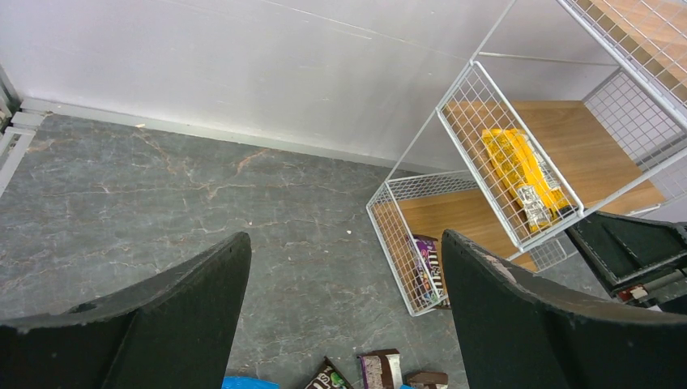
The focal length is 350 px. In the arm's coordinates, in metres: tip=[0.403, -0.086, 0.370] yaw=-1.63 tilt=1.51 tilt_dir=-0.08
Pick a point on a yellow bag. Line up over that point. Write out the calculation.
Yellow bag: at (521, 166)
Spot straight below the gripper: (252, 375)
Error right in the picture ≈ 0.224 m
Error up in the picture ≈ 0.167 m
Picture right, in the arm's axes = (cos(yaw), sin(yaw)) = (cos(-1.63), sin(-1.63)) = (-0.059, -0.998)
Picture up, in the arm's axes = (-sin(yaw), cos(yaw)) = (0.998, -0.059)
Move = error right × picture right + error up × picture up = 0.224 × (-0.059, -0.998) + 0.167 × (0.998, -0.059) = (0.153, -0.233) m
Goal = tip + move = (0.403, -0.086) + (0.153, -0.233) = (0.556, -0.319) m
Distance to move = √(0.153² + (-0.233)²) = 0.279 m
Lined up before moving (within 0.02 m)? 0.279 ≥ 0.02, so no
